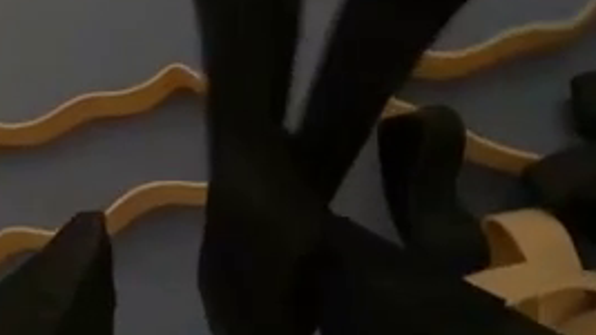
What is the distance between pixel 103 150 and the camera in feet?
0.883

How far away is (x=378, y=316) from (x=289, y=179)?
36 millimetres

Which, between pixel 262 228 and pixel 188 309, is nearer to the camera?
pixel 262 228

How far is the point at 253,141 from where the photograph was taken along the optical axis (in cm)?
11.7

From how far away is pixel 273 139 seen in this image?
0.118 meters

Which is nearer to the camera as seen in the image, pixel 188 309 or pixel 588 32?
pixel 188 309

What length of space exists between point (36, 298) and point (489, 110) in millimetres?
223

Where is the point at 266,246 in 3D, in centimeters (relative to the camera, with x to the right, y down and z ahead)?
(-0.5, 1.2, 11.3)

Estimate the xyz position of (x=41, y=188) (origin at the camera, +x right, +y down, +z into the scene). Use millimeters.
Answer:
(-96, 8, 261)

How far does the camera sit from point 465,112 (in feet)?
0.894

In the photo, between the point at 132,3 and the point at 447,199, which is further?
the point at 132,3

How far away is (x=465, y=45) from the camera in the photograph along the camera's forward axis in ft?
0.944

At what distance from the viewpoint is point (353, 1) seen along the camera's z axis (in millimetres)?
114

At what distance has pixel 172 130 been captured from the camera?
27.3 cm

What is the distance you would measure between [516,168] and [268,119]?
155 mm

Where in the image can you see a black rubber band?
(257,278)

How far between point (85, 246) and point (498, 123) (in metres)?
0.206

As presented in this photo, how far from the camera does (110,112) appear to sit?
276 millimetres
